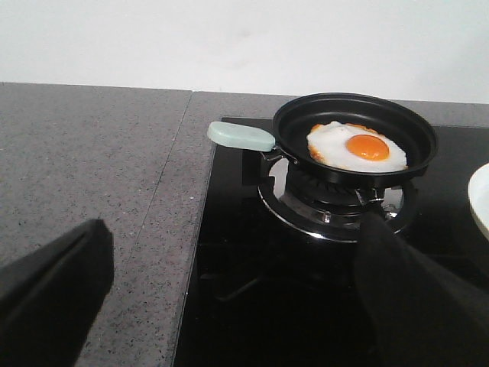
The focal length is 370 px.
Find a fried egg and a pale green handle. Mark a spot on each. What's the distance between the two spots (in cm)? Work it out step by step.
Fried egg: at (350, 147), depth: about 38.4 cm
Pale green handle: at (226, 134), depth: about 31.4 cm
Gap across the image: about 12.4 cm
Depth gap = 38.4 - 31.4 = 7.0 cm
Distance = sqrt(gap across the image^2 + depth gap^2) = sqrt(12.4^2 + 7.0^2) = 14.2 cm
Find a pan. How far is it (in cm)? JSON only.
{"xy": [394, 121], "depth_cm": 43.4}
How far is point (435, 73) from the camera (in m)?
0.637
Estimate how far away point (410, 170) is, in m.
0.330
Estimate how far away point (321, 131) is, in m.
0.409
